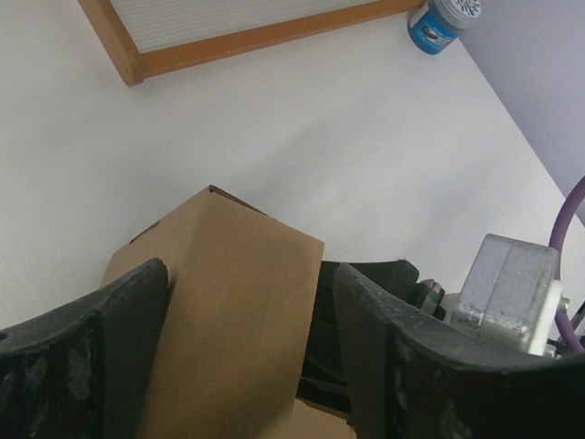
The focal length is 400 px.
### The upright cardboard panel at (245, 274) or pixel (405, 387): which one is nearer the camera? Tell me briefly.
Pixel (405, 387), I think.

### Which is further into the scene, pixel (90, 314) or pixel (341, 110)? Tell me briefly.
Pixel (341, 110), I'd say.

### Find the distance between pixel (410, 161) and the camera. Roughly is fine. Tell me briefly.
It's about 48 cm away.

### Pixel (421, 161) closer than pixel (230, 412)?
no

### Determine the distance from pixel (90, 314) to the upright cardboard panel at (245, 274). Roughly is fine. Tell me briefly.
approx 7 cm

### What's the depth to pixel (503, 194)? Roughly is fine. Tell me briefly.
Roughly 54 cm from the viewpoint.

